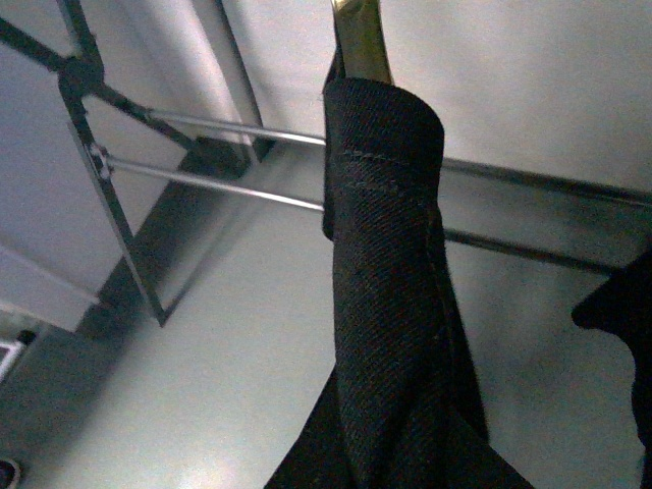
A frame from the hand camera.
please estimate depth for point (393, 427)
Tell me briefly.
Estimated at 0.064 metres.

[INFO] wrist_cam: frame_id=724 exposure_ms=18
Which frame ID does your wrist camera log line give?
The log line gives frame ID 724.

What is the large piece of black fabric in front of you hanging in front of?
Two horizontal metal bars

Depth reading at point (382, 228)? Tell me briefly.
Close to 0.072 metres.

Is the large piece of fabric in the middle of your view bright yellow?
No, it's black.

How do the black clothes seen at (392, 265) and point (10, 348) compare, which is closer to the camera? Answer in a sentence.
Pretty sure it's the black clothes seen at (392, 265).

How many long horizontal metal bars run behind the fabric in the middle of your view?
Two

